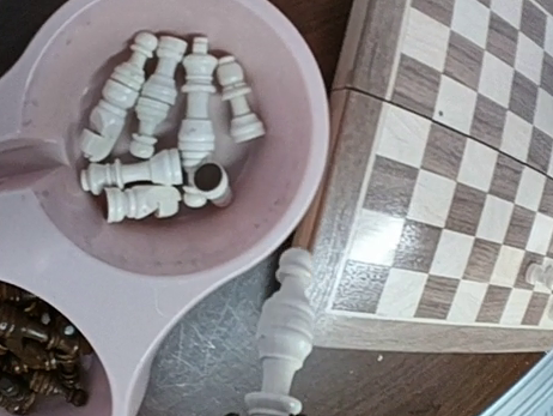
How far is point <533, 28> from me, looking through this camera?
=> Depth: 9.1 inches.
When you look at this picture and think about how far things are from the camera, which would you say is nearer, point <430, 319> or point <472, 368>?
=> The closer one is point <430, 319>.
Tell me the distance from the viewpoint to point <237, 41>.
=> Somewhere near 6.9 inches.
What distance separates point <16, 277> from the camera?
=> Looks like 5.7 inches.
